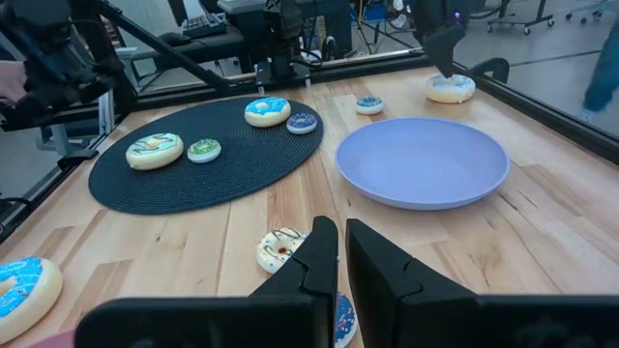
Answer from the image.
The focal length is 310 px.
In this image, the depth of the spot at (530, 165) is roughly 372 mm.
Between the spot at (490, 130) and the spot at (124, 268), the one closer to the camera is the spot at (124, 268).
The spot at (360, 98) sits deeper in the scene than the spot at (97, 295), by 337 mm.
The distance from the spot at (566, 78) to the spot at (253, 121) is 2880 mm.
The nearer to the camera, of the spot at (253, 121) and the spot at (566, 78), is the spot at (253, 121).
The segment joining the spot at (97, 295) and the spot at (530, 165) has a length of 479 mm.
